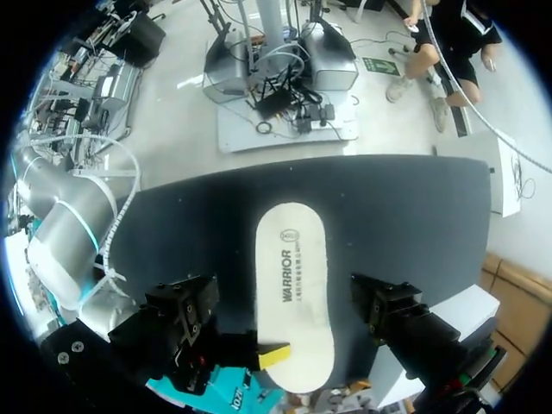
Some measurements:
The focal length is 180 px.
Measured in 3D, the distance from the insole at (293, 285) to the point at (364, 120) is 113.2 centimeters.
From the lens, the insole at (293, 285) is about 16.1 centimeters away.
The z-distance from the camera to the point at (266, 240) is 16.2 centimeters.
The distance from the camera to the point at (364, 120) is 94.5 centimeters.
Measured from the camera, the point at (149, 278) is 36.5 centimeters away.
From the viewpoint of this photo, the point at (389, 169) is 28.6 centimeters away.
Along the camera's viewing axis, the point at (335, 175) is 29.7 centimeters out.
